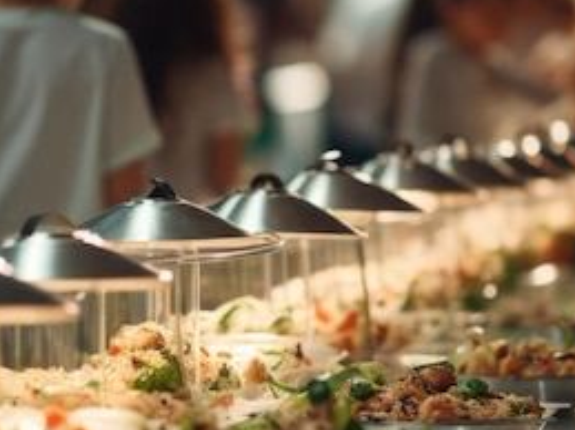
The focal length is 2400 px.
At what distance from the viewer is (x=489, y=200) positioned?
18.1 ft

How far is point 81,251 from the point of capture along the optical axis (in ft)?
9.71

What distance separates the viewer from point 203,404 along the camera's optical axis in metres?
3.59

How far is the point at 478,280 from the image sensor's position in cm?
535

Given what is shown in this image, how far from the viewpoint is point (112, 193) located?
16.9ft

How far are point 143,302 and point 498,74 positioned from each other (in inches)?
191

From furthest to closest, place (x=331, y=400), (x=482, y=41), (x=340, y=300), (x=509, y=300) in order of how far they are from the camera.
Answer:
(x=482, y=41) > (x=509, y=300) > (x=340, y=300) > (x=331, y=400)

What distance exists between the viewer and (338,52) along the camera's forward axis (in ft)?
40.1

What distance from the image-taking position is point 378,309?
472 centimetres

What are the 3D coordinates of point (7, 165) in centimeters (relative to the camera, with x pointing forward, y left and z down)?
(506, 59, -11)

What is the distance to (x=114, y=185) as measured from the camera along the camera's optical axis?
16.9 feet

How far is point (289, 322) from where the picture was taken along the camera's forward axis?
4.23 m

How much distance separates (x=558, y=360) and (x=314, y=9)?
478 inches

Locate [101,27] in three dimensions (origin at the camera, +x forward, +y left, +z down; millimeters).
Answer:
(5089, 396, -398)

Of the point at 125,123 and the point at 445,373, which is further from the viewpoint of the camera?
the point at 125,123

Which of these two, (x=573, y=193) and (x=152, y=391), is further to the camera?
(x=573, y=193)

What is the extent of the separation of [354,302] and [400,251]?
62 cm

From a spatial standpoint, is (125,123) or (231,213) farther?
(125,123)

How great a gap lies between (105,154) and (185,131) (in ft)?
5.05

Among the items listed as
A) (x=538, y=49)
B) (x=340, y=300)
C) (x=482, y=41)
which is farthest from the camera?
(x=538, y=49)

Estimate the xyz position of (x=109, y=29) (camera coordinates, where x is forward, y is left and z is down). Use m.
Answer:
(5.09, 0.38, -0.39)

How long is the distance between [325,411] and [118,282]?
1.42 feet

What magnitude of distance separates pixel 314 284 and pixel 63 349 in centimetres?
82
